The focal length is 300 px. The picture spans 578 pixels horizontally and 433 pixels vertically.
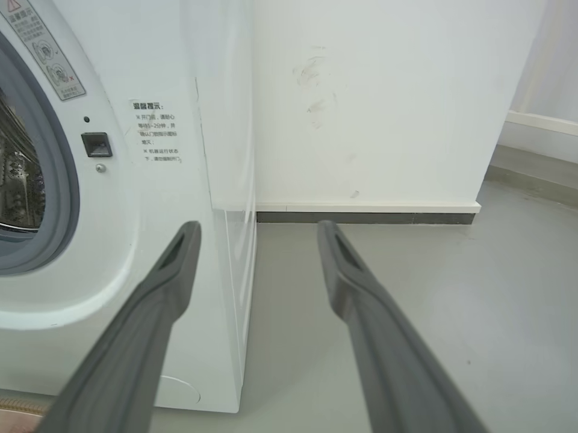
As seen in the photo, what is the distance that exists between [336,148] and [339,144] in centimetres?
1.4

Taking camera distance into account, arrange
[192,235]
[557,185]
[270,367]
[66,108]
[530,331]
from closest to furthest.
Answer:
[192,235], [66,108], [270,367], [530,331], [557,185]

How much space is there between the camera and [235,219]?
39.6 centimetres

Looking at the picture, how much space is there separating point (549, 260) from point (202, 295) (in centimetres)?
99.1

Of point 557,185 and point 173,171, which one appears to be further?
point 557,185

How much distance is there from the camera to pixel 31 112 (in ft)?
0.728

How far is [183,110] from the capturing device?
0.212 m

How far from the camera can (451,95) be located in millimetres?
807

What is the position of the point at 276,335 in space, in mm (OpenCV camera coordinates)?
(-30, 257, 641)

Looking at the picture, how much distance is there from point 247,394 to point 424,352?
56.0 cm

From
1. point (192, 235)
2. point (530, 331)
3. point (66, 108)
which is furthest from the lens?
point (530, 331)

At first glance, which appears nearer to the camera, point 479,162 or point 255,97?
point 255,97

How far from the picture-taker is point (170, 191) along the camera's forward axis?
0.813 ft

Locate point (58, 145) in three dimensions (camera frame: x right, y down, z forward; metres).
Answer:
(-0.207, -0.064, 0.241)

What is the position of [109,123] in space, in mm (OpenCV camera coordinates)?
(-152, -79, 233)

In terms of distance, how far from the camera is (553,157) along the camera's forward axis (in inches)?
53.98

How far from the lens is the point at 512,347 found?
0.646 metres

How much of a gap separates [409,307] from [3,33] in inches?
31.88

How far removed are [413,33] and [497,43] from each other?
0.689 ft

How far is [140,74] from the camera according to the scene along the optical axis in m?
0.197

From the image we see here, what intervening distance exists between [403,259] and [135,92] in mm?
815

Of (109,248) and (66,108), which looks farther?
(109,248)

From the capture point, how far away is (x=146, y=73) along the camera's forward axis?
196mm
